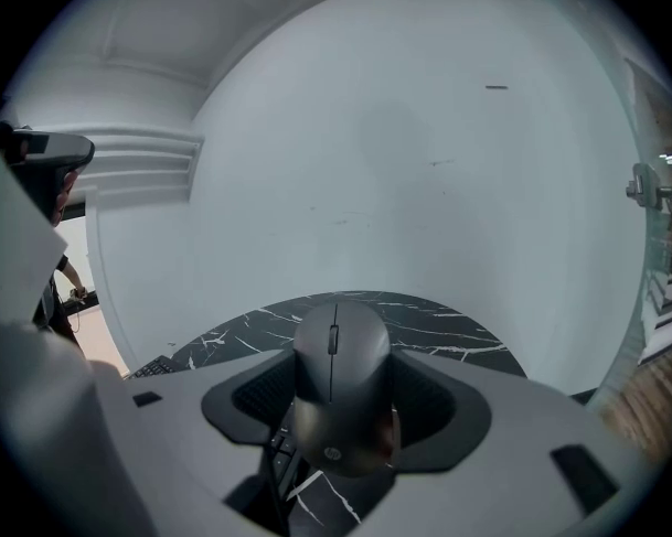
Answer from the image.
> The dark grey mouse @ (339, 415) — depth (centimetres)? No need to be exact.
Estimated at 7 cm.
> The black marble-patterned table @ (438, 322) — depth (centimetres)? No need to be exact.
Estimated at 35 cm.
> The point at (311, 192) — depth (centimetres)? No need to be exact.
Estimated at 66 cm.
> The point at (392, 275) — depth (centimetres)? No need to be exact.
Estimated at 58 cm.
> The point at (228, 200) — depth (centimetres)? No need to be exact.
Estimated at 94 cm.
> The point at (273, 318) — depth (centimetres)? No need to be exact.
Estimated at 53 cm.
